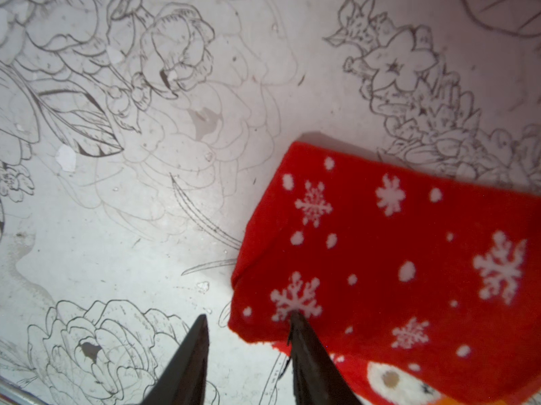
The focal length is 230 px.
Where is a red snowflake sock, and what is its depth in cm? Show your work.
Location: (427, 272)
Edge pixels: (392, 364), (435, 177)
Span in pixels = √((435 − 392)² + (364 − 177)²) = 192 px
Physical span ≈ 7.6 cm
Depth = focal length × physical span / span in pixels = 230 × 7.6 / 192 = 9.1 cm
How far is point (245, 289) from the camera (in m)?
0.10
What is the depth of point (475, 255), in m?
0.08
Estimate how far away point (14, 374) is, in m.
0.17
